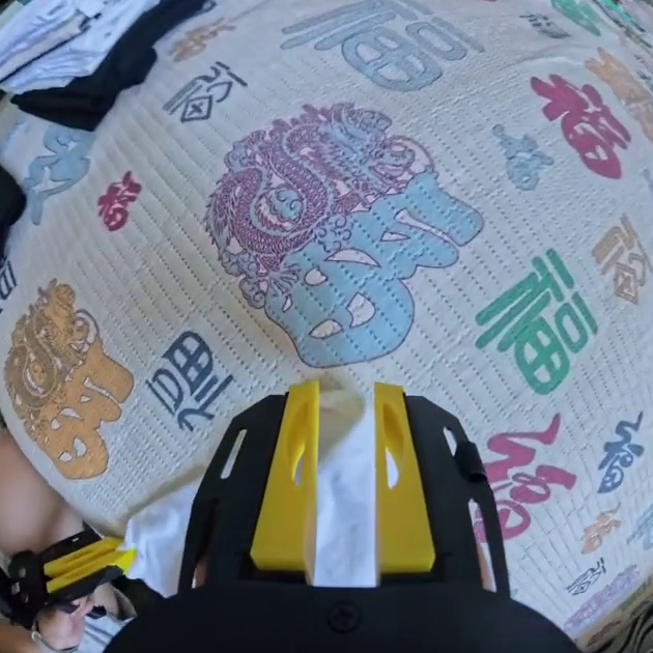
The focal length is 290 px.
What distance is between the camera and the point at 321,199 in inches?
7.73

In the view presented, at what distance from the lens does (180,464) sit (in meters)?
0.208

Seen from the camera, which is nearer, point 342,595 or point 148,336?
point 342,595

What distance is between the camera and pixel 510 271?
0.190m

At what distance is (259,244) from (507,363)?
19.6 centimetres

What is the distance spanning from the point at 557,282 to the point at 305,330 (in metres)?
0.198

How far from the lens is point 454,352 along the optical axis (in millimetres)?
192

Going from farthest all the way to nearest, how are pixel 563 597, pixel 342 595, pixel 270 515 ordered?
1. pixel 563 597
2. pixel 270 515
3. pixel 342 595

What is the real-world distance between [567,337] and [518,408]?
7.2 cm

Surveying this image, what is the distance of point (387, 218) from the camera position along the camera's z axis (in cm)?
19.5

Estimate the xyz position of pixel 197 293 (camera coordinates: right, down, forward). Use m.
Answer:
(-0.093, -0.027, 0.203)

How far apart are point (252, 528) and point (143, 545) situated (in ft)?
0.942

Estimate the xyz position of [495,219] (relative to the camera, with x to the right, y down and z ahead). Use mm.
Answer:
(122, -85, 191)

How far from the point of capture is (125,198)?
0.208m

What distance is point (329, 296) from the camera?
19.6cm

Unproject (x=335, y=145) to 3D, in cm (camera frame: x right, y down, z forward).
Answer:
(0.5, -13.3, 19.6)

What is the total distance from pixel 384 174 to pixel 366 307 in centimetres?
9.7

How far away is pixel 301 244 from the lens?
0.647 feet

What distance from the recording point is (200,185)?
0.663 ft

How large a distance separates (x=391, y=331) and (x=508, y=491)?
0.562 ft

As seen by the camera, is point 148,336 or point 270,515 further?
point 148,336

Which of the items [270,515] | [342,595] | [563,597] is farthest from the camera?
[563,597]
